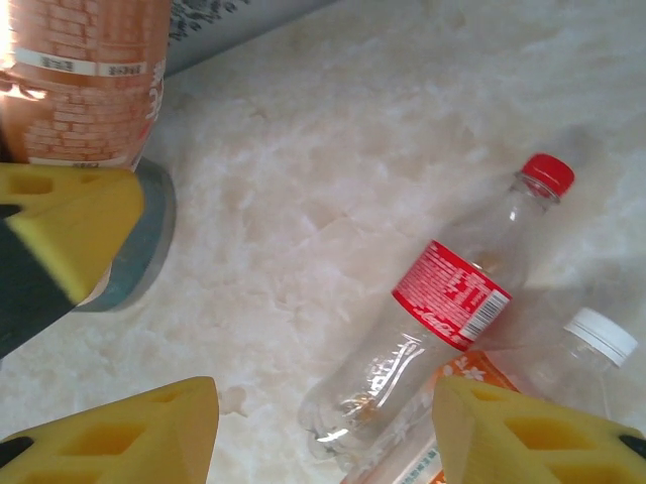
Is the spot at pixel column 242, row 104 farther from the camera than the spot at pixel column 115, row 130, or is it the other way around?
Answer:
the spot at pixel column 242, row 104
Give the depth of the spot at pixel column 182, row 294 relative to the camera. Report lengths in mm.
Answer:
450mm
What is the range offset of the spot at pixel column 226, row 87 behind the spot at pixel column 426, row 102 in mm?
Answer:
154mm
